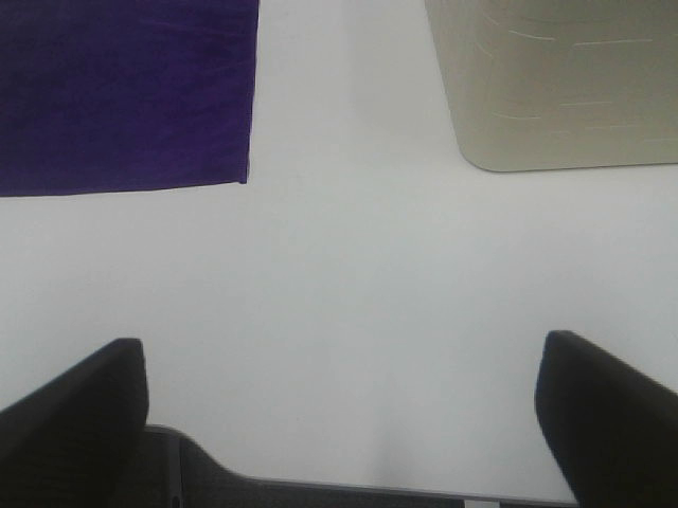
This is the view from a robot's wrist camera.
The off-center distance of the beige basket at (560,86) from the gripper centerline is 14.7 cm right.
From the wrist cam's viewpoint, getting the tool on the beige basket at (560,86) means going up.
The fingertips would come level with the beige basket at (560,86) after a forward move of 24.8 cm.
